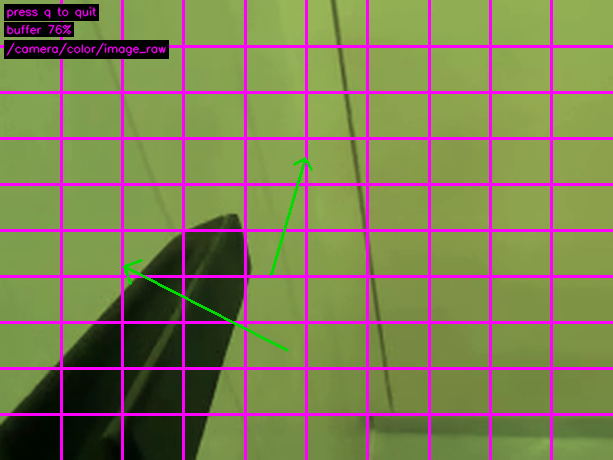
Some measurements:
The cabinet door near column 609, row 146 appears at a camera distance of 0.459 m.
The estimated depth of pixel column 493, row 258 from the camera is 0.554 m.
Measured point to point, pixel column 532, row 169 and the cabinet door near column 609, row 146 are 0.055 m apart.
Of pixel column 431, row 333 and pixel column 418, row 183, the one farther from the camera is pixel column 431, row 333.
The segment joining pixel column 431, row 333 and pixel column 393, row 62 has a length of 0.257 m.
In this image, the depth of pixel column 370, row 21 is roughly 0.452 m.
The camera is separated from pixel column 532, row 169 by 0.490 m.
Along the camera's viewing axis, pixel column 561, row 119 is 0.458 m out.
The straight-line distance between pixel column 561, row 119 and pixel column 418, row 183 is 0.113 m.
